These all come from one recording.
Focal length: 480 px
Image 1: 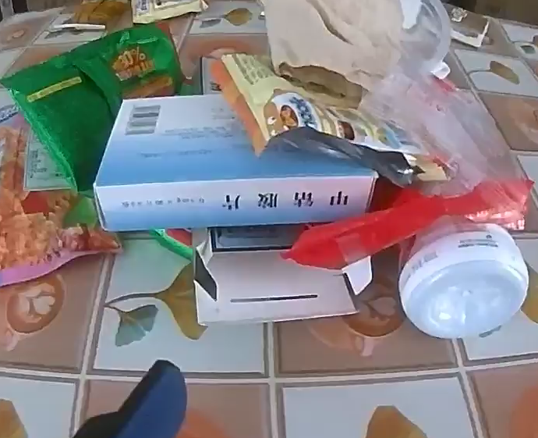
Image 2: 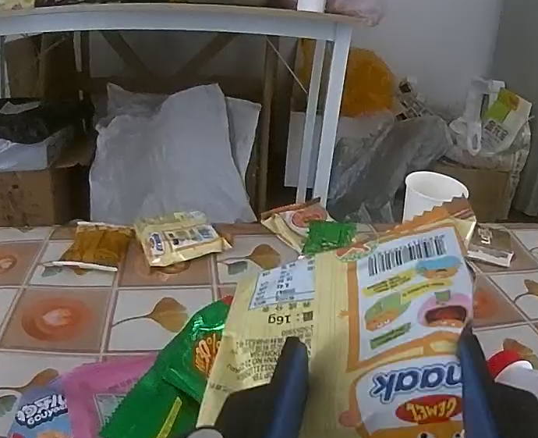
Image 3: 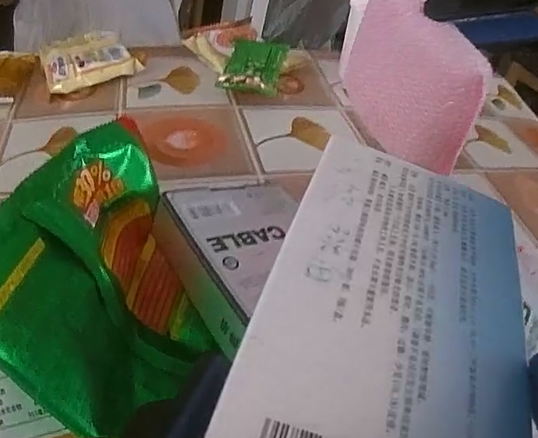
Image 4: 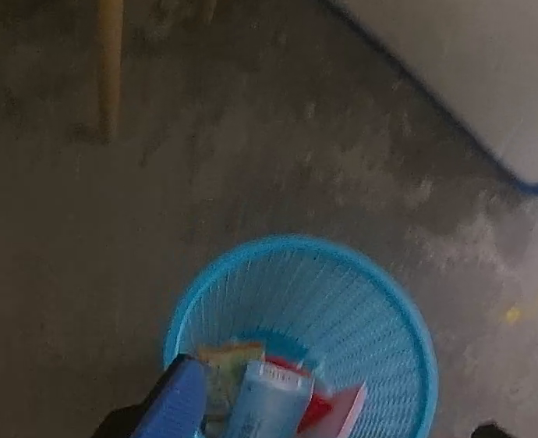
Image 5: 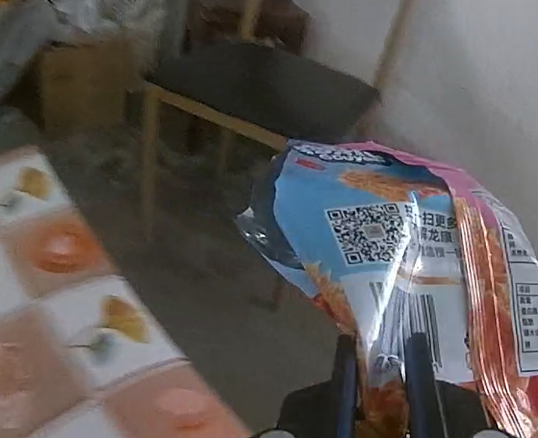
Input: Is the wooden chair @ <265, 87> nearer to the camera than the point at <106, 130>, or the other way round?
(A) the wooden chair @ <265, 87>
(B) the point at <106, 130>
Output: A
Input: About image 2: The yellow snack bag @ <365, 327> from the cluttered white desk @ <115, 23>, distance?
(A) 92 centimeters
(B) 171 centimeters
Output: A
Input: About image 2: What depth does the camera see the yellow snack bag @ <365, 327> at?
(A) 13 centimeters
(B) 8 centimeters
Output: A
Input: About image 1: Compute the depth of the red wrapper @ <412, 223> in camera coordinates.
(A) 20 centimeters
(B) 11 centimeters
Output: A
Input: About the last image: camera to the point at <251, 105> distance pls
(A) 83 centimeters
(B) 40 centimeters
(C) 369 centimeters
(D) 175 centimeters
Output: A
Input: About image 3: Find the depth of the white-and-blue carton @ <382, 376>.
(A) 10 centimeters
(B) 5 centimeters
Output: A
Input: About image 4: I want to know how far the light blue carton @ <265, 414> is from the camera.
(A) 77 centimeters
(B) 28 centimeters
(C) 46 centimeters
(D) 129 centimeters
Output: C
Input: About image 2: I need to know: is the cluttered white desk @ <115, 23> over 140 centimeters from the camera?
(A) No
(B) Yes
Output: A
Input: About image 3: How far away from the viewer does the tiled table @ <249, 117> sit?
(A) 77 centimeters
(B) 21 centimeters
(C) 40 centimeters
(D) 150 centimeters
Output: C
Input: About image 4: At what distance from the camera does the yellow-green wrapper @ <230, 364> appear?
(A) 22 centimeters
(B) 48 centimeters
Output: B
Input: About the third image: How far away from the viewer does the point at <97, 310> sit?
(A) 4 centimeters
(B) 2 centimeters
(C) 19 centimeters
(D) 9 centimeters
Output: C
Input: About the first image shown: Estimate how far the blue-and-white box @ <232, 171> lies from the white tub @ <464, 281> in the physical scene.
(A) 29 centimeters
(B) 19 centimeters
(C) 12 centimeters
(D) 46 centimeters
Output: C
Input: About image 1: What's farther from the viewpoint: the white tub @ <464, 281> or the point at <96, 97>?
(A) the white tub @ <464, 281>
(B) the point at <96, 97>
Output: B
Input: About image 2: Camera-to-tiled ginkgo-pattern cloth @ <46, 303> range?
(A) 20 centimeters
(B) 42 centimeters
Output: B
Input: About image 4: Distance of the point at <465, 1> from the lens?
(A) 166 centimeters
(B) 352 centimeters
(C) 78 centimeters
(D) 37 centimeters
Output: C
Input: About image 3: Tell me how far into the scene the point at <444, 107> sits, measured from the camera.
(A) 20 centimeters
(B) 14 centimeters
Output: A
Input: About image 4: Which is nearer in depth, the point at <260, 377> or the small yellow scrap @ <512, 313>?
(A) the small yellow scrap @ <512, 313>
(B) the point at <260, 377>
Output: B
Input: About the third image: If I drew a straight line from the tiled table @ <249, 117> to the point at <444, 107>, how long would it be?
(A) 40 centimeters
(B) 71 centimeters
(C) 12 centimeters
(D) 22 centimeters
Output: D
